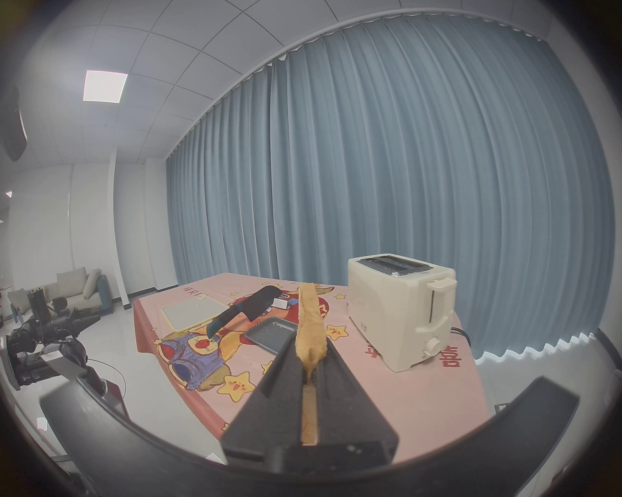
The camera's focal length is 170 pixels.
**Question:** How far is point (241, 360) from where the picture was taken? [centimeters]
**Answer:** 28.4 centimeters

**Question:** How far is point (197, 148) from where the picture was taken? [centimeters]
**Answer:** 199.2 centimeters

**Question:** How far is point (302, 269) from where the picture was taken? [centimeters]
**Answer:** 134.0 centimeters

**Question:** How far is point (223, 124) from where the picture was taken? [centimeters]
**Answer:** 164.9 centimeters

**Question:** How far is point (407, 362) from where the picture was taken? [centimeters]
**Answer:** 21.8 centimeters

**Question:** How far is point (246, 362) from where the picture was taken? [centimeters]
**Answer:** 28.0 centimeters

